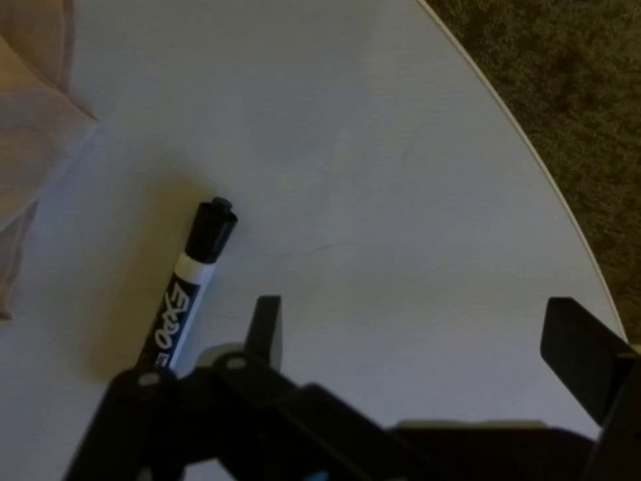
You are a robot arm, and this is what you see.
larger camera distance the marker at (x=175, y=304) or the surface at (x=615, y=86) = The surface at (x=615, y=86)
the surface at (x=241, y=95) observed depth = 215 mm
closer: the surface at (x=171, y=82) or the surface at (x=565, y=158) = The surface at (x=171, y=82)
relative depth the surface at (x=339, y=212) wrt the surface at (x=120, y=450) = 157 mm
range to the surface at (x=436, y=81) = 222 mm
Euclidean the marker at (x=175, y=304)–the surface at (x=171, y=82) = 103 mm
Distance (the surface at (x=436, y=81), the surface at (x=615, y=86)) = 1033 mm
distance from the surface at (x=565, y=158) to the surface at (x=339, y=212) = 1023 mm
